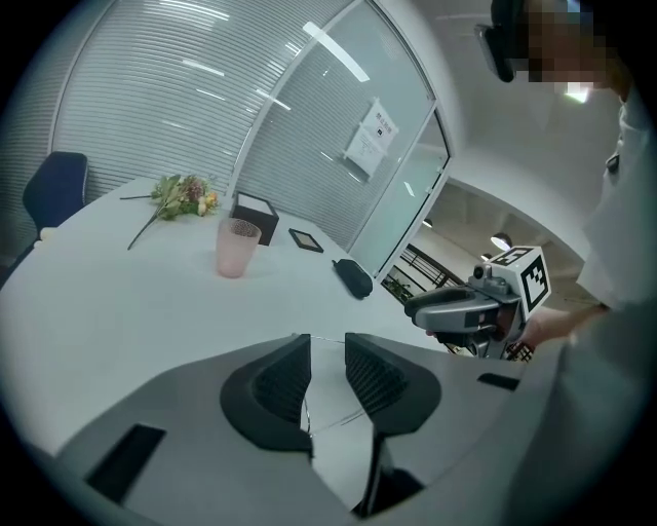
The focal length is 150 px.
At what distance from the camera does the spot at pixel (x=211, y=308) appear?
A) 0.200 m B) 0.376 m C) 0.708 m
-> A
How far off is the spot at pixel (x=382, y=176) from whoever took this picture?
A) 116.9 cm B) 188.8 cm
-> A
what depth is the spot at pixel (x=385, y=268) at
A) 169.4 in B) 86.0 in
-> B
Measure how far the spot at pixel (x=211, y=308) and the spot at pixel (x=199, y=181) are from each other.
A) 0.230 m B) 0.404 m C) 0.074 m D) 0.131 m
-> B
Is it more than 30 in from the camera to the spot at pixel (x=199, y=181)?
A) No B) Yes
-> A
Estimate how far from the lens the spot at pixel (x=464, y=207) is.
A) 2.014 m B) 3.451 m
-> B
